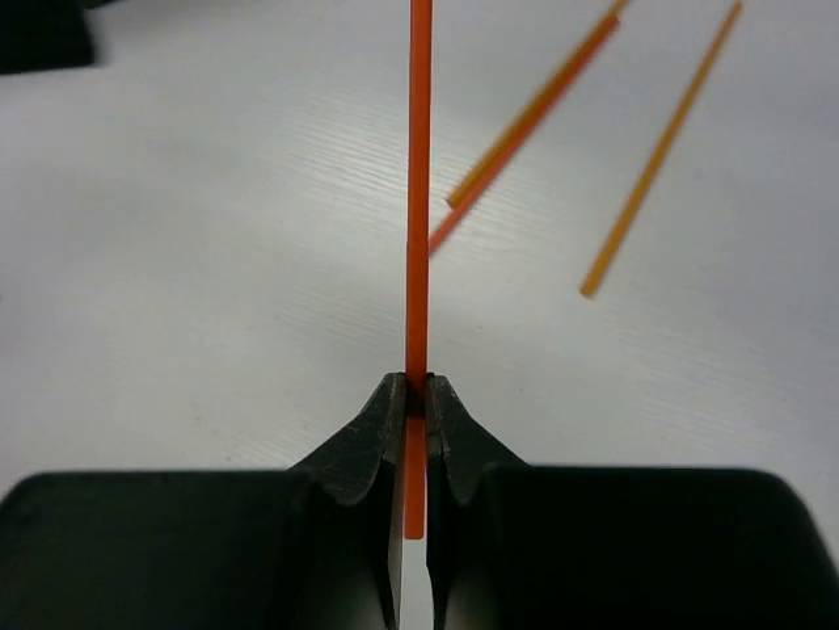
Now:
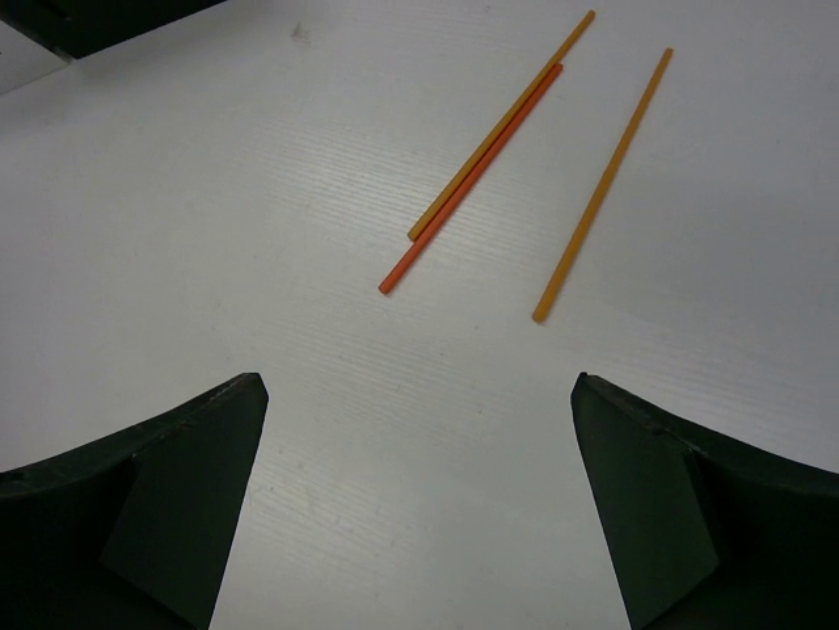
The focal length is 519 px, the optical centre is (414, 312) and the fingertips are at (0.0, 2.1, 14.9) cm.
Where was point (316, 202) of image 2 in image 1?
[347, 165]
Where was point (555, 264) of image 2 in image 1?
[605, 236]
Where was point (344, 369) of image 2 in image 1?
[375, 342]
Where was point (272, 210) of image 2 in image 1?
[298, 173]
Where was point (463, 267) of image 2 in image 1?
[505, 235]
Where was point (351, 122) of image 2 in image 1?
[386, 78]
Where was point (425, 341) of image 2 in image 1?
[463, 314]
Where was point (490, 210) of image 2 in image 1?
[536, 176]
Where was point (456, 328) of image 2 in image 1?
[498, 301]
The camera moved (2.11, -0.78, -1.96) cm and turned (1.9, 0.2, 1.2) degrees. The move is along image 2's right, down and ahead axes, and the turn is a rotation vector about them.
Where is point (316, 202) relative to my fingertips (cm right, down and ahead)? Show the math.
In image 1: (347, 165)
Lens distortion: small
Corrected for the turn = (347, 165) rotated by (-1.9, -0.2, -1.2) degrees = (343, 185)
Shift in x = 343 - 316 = 27 px
Pixels from centre = 343 - 414 = -71 px
Depth = (focal length * move right - pixels from centre * move ahead) / shift = (519 * 2.11 - (-71) * (-1.96)) / 27 = (1095.09 - 139.16) / 27 = 955.93 / 27 = 35.4 cm
Right of the camera = (x - centre x) * depth / focal length = (316 - 414) * 35.4 / 519 = -6.7 cm
Down from the camera = (y - centre y) * depth / focal length = (202 - 312) * 35.4 / 519 = -7.5 cm
From the fingertips = (right, down, depth) - fingertips = (-6.7, -7.5, 35.4) - (0.0, 2.1, 14.9) = (-6.7, -9.6, 20.5) cm
Would the fingertips close on that exact spot? no
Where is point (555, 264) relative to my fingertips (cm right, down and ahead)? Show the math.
In image 1: (605, 236)
Lens distortion: small
Corrected for the turn = (605, 236) rotated by (-1.9, -0.2, -1.2) degrees = (601, 250)
Shift in x = 601 - 555 = 46 px
Pixels from centre = 601 - 414 = 187 px
Depth = (focal length * move right - pixels from centre * move ahead) / shift = (519 * 2.11 - 187 * (-1.96)) / 46 = (1095.09 - (-366.52)) / 46 = 1461.61 / 46 = 31.8 cm
Right of the camera = (x - centre x) * depth / focal length = (555 - 414) * 31.8 / 519 = 8.6 cm
Down from the camera = (y - centre y) * depth / focal length = (264 - 312) * 31.8 / 519 = -2.9 cm
From the fingertips = (right, down, depth) - fingertips = (8.6, -2.9, 31.8) - (0.0, 2.1, 14.9) = (8.6, -5.0, 16.9) cm
Would the fingertips close on that exact spot? no
